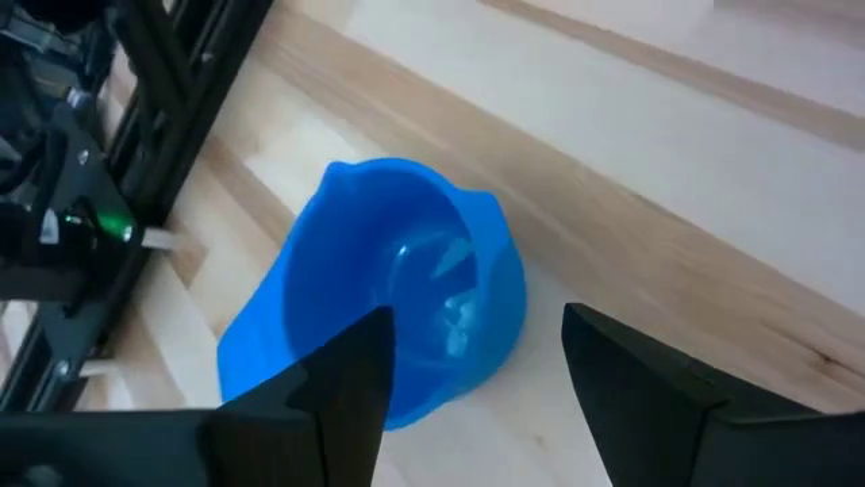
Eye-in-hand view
### To grab the blue cup at (400, 242), do I steer left or right?
Left.

### what is distance of the blue cup at (400, 242) to the camera
Measure in centimetres. Roughly is fine.
~17 cm.

